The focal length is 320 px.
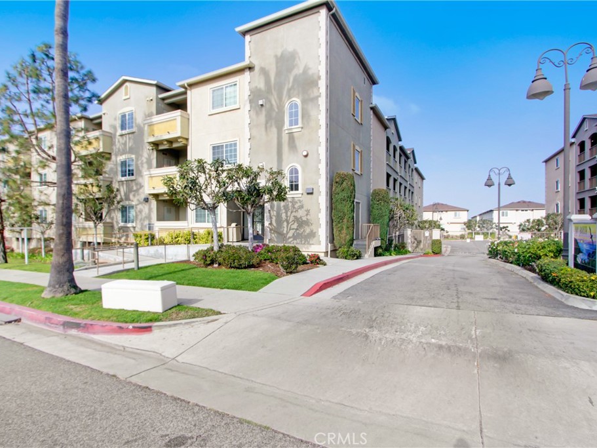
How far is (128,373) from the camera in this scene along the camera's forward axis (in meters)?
4.51

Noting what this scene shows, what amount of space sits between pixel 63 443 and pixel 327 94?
16.0m

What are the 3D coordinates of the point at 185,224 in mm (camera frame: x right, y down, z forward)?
(-7247, -11, 20118)

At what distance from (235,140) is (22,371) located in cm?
1537

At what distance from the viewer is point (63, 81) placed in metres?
8.44

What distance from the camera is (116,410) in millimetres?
3580

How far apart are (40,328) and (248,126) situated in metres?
13.7

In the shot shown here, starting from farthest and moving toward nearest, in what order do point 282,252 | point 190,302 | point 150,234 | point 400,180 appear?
1. point 400,180
2. point 150,234
3. point 282,252
4. point 190,302

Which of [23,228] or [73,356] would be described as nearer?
[73,356]

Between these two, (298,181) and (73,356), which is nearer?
(73,356)

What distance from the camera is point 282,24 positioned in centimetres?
1696

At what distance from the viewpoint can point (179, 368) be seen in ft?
15.4

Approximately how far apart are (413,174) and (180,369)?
1951 inches

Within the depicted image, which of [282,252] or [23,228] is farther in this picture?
[23,228]

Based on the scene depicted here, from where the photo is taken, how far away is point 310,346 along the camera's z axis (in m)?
5.17

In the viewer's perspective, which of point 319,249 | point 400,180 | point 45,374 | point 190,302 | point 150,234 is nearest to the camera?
point 45,374

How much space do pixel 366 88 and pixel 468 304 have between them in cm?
1979

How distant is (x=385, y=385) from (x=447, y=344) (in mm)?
1543

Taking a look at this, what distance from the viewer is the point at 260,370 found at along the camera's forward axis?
459 centimetres

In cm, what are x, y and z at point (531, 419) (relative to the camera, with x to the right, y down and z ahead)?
(242, 204, 341)

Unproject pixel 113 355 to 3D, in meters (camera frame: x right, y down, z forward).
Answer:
(-3.06, 2.17, 5.19)

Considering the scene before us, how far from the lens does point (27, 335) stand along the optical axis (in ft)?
20.4

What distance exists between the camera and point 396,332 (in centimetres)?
550
